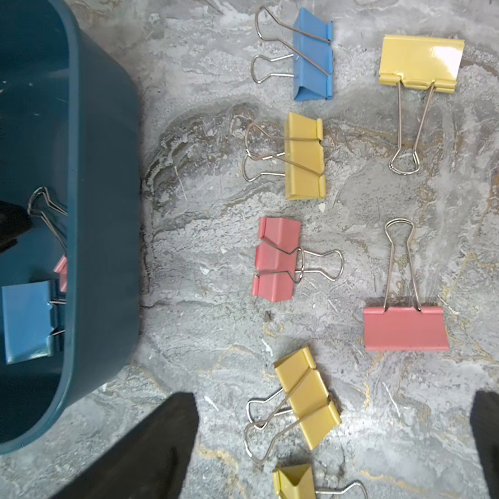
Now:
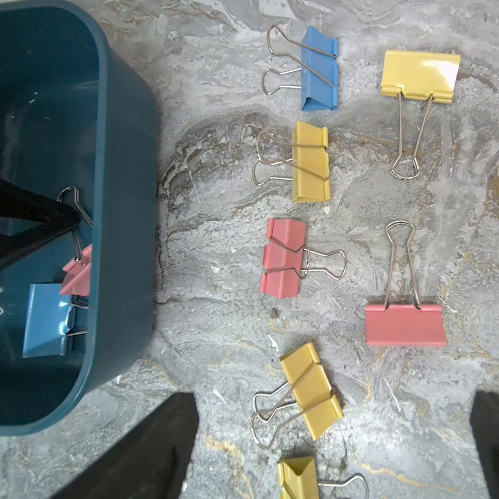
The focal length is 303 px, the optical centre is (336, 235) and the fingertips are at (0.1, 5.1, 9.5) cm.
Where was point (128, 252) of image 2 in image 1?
[109, 255]
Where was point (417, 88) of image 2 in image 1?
[417, 76]
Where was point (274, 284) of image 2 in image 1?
[267, 286]
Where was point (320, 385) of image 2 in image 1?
[317, 391]
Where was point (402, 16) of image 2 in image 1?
out of view
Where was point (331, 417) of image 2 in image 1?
[328, 424]
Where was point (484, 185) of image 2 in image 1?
[488, 180]
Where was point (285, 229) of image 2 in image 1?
[278, 228]
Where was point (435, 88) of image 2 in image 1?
[436, 77]
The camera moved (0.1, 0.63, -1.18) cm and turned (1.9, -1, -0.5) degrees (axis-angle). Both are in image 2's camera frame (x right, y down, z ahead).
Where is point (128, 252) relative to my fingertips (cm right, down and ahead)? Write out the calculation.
In image 1: (109, 255)
Lens distortion: small
With the camera's turn undone = (109, 255) rotated by (-1.9, 1, 0.5) degrees = (116, 263)
Parallax in x = 116 − 128 = -12 px
Pixels from centre = 116 − 336 = -220 px
Depth = (focal length × move right − pixels from centre × move ahead) ÷ parallax = (303 × 0.1 − (-220) × (-1.18)) ÷ (-12) = (30.3 − 259.6) ÷ (-12) = -229.3 ÷ (-12) = 19.1 cm
Right of the camera = (x − centre x) × depth ÷ focal length = (128 − 336) × 19.1 ÷ 303 = -13.1 cm
Down from the camera = (y − centre y) × depth ÷ focal length = (252 − 235) × 19.1 ÷ 303 = 1.1 cm
From the fingertips = (right, down, depth) − fingertips = (-13.1, 1.1, 19.1) − (0.1, 5.1, 9.5) = (-13.2, -4.0, 9.6) cm
Would the fingertips close on that exact spot? no
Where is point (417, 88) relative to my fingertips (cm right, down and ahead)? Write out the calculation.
In image 1: (417, 76)
Lens distortion: small
With the camera's turn undone = (417, 76) rotated by (-1.9, 1, 0.5) degrees = (423, 89)
Parallax in x = 423 − 417 = 6 px, too small to triangulate
Depth ≈ 21.4 cm
Right of the camera ≈ 5.7 cm
Down from the camera ≈ -9.7 cm
From the fingertips = (right, down, depth) − fingertips = (5.7, -9.7, 21.4) − (0.1, 5.1, 9.5) = (5.6, -14.8, 11.9) cm
Would the fingertips close on that exact spot? no
